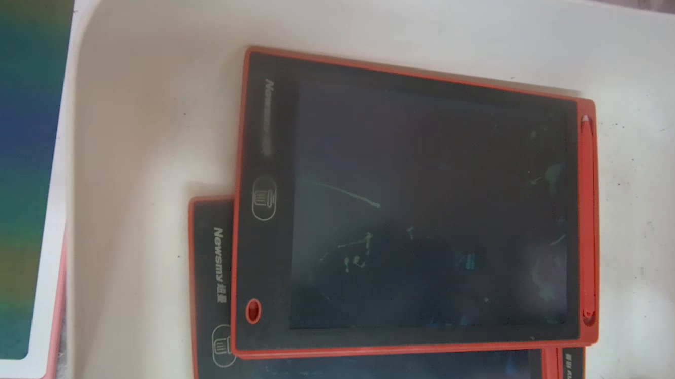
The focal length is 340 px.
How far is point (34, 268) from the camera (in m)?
0.165
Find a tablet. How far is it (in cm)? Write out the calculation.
Location: (415, 207)
Edges: (414, 73), (414, 351)
Size in the image = 351 − 73 = 278 px
Actual size ≈ 14.8 cm
Depth = focal length × actual size ÷ size in the image = 340 × 14.8 ÷ 278 = 18.1 cm
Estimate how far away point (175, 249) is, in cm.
18.2
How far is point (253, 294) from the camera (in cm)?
17.2
